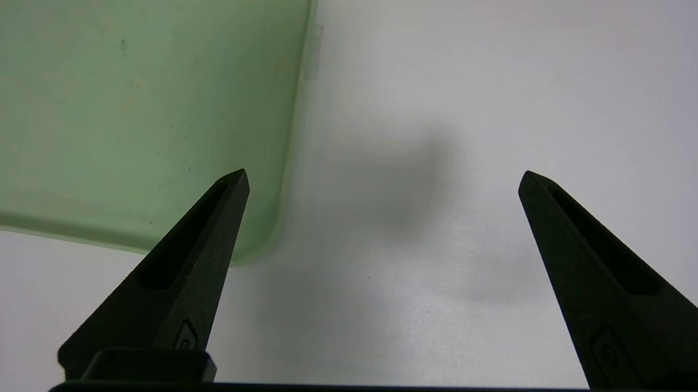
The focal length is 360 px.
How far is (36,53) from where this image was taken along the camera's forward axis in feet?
0.683

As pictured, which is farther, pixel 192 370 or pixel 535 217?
pixel 535 217

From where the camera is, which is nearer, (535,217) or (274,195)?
(535,217)

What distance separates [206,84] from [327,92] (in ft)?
0.233

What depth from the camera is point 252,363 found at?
202 mm

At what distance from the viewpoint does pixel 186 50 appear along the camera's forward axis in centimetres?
20.7

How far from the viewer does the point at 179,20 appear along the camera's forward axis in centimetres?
20.8

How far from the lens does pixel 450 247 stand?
0.661 feet

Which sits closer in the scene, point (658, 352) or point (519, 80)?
point (658, 352)

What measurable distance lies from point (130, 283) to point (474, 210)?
6.77 inches

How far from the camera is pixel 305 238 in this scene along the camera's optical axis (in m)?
0.203

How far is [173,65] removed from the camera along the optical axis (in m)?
0.207

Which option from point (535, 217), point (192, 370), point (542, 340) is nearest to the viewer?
point (192, 370)

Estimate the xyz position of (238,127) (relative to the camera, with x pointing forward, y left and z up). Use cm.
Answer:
(20.5, 6.6, 4.3)

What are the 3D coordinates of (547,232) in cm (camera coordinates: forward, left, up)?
(10.9, -6.0, -1.0)

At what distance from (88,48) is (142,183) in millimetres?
87

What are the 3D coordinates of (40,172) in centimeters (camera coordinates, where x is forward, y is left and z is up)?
(20.7, 18.3, 1.7)

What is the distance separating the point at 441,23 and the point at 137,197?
205 millimetres

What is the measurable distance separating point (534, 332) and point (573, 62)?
0.157m

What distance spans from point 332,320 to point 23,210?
192 mm

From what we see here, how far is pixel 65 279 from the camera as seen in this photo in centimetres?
20.6

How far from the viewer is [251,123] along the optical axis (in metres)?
0.205

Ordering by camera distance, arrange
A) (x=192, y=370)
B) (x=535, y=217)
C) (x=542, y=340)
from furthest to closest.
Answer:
(x=542, y=340)
(x=535, y=217)
(x=192, y=370)
